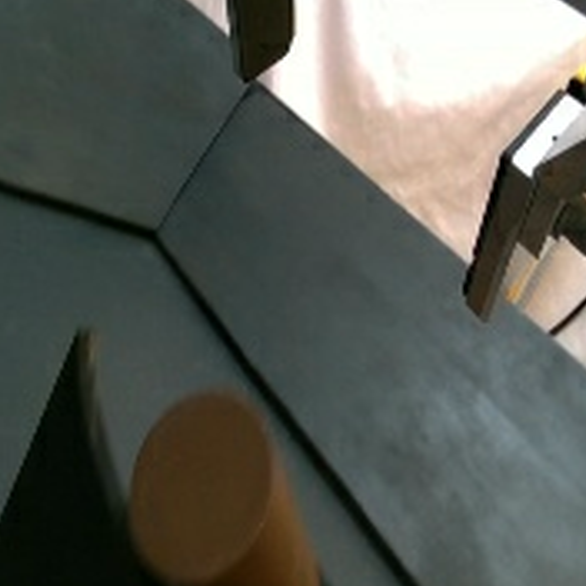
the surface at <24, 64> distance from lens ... 41.0 centimetres
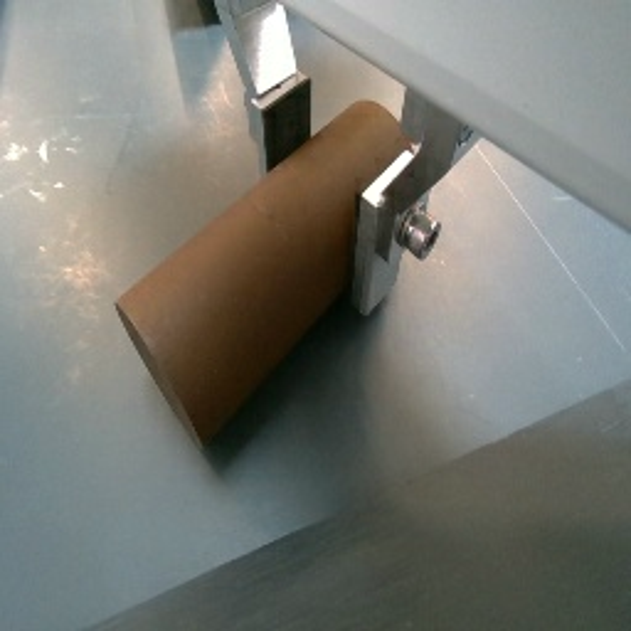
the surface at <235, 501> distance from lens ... 11.5 centimetres
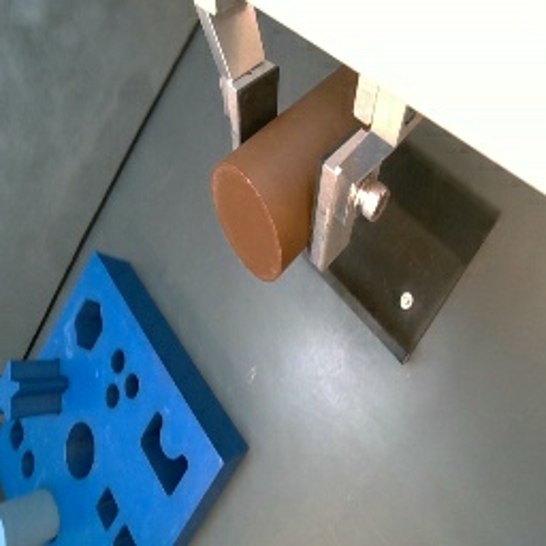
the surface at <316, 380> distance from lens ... 30.7 centimetres
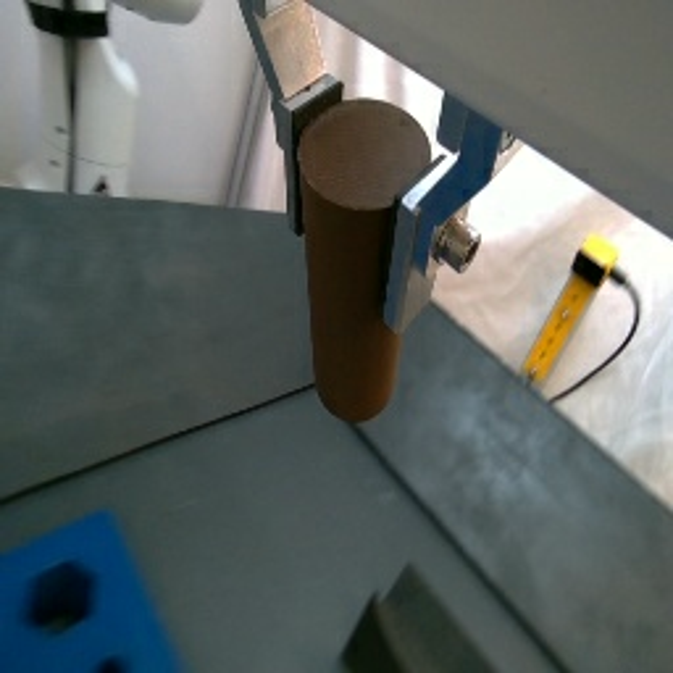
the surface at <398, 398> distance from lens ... 62.9 centimetres
